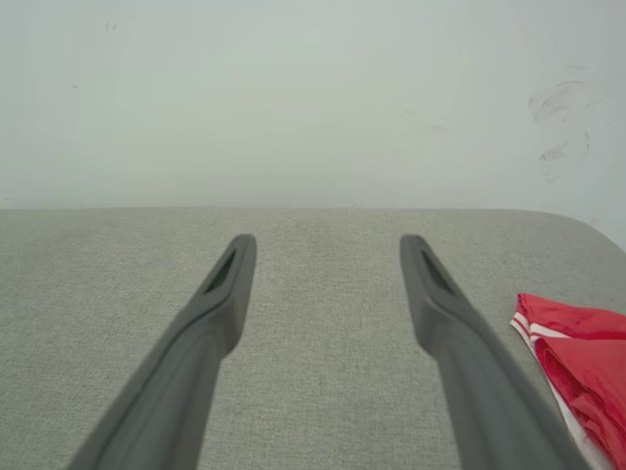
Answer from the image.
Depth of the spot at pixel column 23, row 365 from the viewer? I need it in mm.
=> About 302 millimeters from the camera.
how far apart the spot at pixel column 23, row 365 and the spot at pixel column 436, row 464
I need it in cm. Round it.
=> About 33 centimeters.
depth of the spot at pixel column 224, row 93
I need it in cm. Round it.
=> I'd estimate 63 centimeters.
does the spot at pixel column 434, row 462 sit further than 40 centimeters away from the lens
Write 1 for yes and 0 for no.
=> 0
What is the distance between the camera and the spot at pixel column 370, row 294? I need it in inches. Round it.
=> 14 inches from the camera.
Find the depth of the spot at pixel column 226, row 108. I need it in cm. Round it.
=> Depth: 64 centimeters.
